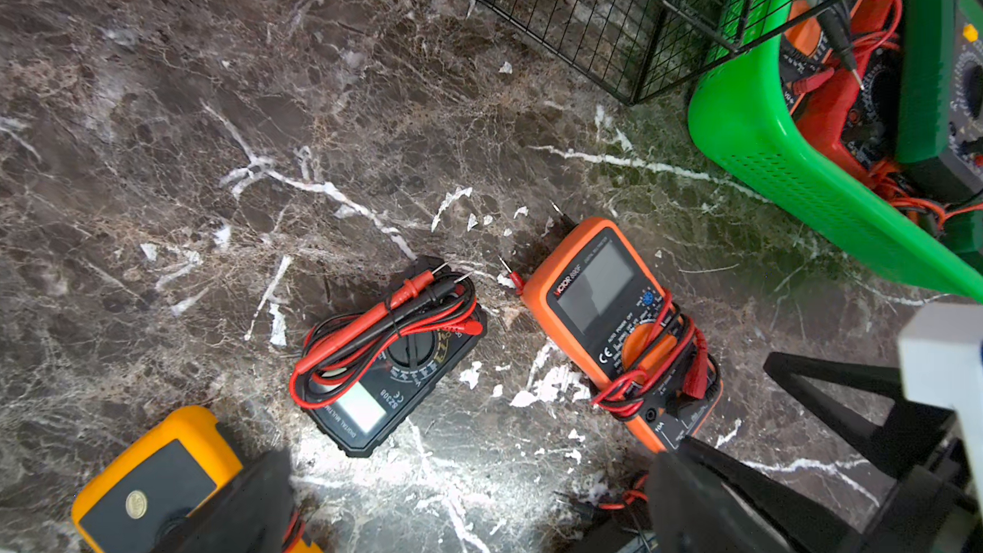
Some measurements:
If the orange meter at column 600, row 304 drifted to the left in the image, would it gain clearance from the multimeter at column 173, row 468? No.
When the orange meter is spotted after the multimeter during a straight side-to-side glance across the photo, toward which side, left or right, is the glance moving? Right.
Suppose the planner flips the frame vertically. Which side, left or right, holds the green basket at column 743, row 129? Right.
